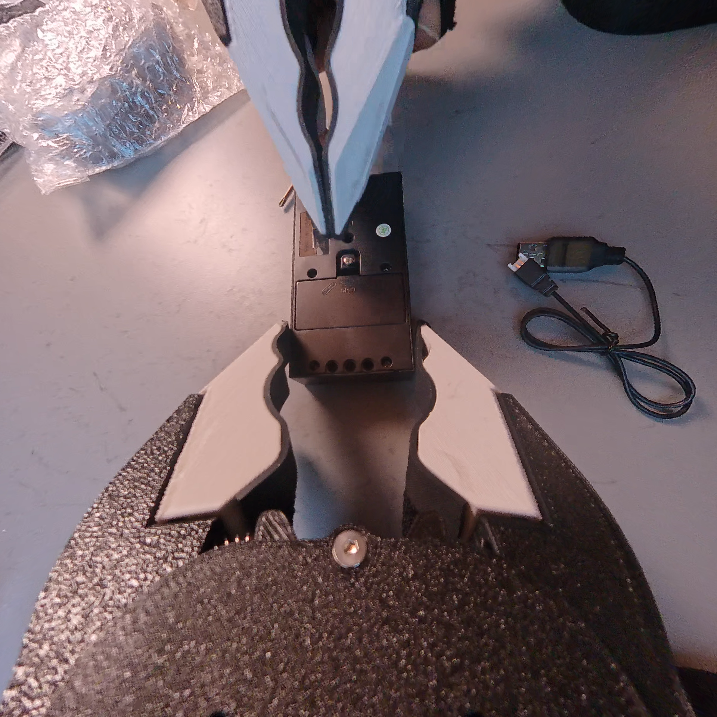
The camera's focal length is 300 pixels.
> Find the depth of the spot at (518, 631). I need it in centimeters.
4.3cm or so.
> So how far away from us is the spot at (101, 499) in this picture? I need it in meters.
I'd say 0.064m.
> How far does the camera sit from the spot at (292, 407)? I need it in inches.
Maybe 6.1in.
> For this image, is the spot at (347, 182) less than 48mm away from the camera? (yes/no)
No
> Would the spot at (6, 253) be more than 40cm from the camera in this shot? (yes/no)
No
